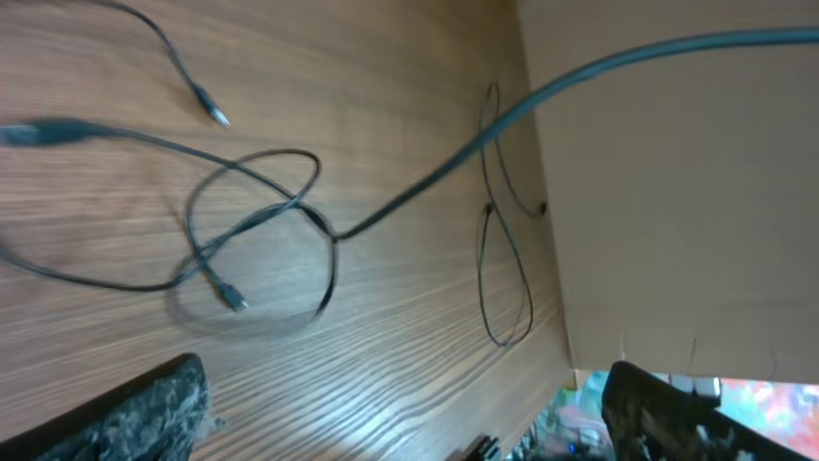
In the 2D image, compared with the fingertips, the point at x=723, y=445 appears lower.
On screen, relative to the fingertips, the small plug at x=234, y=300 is higher.
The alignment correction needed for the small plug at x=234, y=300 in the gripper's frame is 134 mm to the left and 114 mm down.
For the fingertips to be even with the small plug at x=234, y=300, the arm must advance 190 mm.
